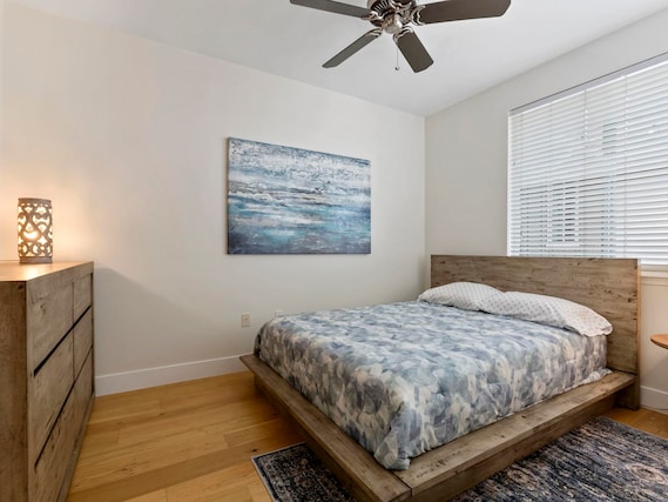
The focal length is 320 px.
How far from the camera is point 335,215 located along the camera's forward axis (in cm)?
333

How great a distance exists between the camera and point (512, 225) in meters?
3.17

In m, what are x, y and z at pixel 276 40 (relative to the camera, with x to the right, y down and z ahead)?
(-0.45, -1.62, 2.50)

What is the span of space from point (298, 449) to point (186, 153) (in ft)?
7.60

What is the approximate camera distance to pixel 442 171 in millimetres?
3825

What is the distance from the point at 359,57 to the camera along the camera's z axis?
271 cm

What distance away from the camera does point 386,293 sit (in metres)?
3.74

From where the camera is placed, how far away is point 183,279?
8.68ft

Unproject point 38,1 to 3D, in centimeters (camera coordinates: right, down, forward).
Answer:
(-195, -164, 209)

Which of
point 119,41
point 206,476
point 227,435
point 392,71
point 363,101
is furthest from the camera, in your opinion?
point 363,101

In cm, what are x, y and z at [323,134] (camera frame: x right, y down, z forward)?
(-11, -118, 329)

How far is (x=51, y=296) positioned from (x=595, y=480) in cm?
244

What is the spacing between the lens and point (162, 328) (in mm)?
2571

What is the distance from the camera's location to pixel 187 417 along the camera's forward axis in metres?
2.06

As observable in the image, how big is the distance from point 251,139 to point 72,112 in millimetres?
1293

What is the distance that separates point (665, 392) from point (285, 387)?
2.48 metres

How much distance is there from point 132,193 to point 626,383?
3684 mm

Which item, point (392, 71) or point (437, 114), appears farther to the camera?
point (437, 114)

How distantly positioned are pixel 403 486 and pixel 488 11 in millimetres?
2229

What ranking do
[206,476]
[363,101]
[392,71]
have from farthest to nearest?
[363,101], [392,71], [206,476]

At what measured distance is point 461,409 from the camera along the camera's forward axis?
56.5 inches

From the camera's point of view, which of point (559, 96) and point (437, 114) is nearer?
point (559, 96)

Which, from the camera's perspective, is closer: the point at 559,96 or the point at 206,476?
the point at 206,476
